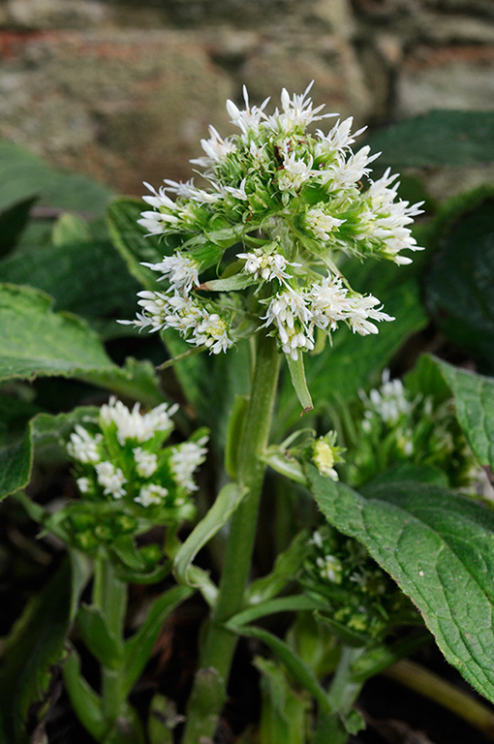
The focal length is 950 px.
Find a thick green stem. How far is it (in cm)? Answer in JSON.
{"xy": [114, 623], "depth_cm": 28.1}
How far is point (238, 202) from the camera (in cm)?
21.8
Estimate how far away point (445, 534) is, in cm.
23.7
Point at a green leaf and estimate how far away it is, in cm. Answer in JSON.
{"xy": [149, 635], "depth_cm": 27.0}
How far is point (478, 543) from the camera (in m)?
0.23
